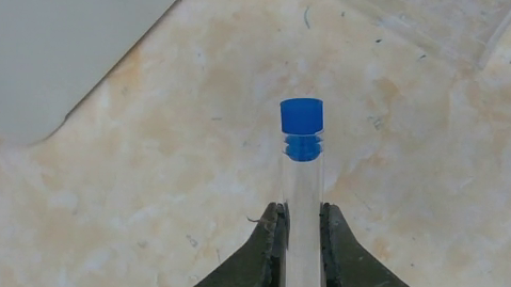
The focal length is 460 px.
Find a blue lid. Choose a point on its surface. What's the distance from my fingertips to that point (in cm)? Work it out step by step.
Where the fingertips would meet: pixel (305, 218), depth ≈ 14.9 cm
Blue lid: pixel (302, 110), depth ≈ 13.3 cm
Forward = object depth − fingertip depth = 13.3 − 14.9 = -1.6 cm
Right of the fingertips ≈ -0.1 cm
Down from the fingertips ≈ -3.3 cm
Straight-line distance = √(forward² + right² + down²) = √((-1.6)² + (-0.1)² + (-3.3)²) = 3.7 cm
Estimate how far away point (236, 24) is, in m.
0.36
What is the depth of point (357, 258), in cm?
10.0
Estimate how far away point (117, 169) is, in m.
0.35
